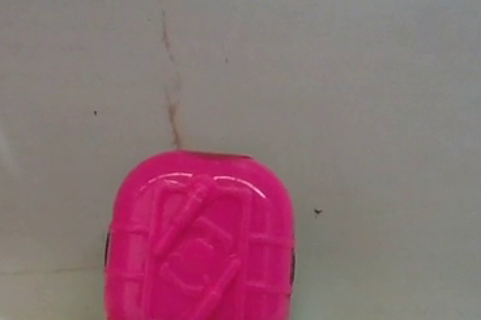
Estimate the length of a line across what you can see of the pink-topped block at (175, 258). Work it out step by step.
Real size ≈ 2.6 cm
Edge pixels: (108, 253), (291, 268)
Apparent size = sqrt((291 - 108)^2 + (268 - 253)^2) = 184 px
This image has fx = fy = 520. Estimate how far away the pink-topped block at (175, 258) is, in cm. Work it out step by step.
Depth = focal length * real size / apparent size = 520 * 2.6 / 184 = 7.3 cm
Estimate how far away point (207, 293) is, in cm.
6.9
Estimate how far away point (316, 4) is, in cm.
9.9
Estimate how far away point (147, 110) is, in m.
0.099
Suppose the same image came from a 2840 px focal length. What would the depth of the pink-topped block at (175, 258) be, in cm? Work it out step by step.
Depth = focal length * real size / apparent size = 2840 * 2.6 / 184 = 40.1 cm
